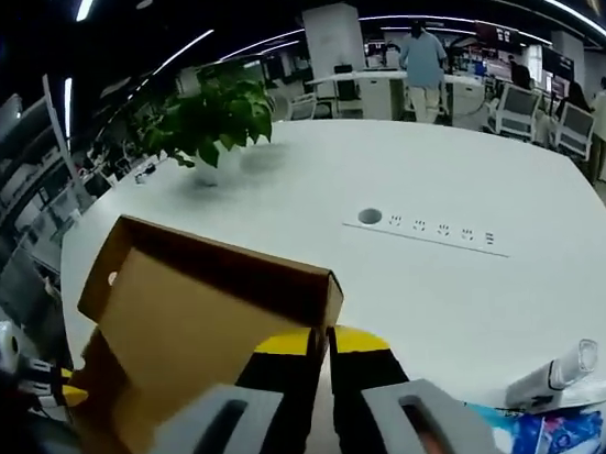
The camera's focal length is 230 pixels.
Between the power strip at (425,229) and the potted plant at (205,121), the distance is 0.523 m.
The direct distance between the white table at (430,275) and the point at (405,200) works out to 0.181 m.
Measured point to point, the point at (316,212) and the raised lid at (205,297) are 0.297 m apart.
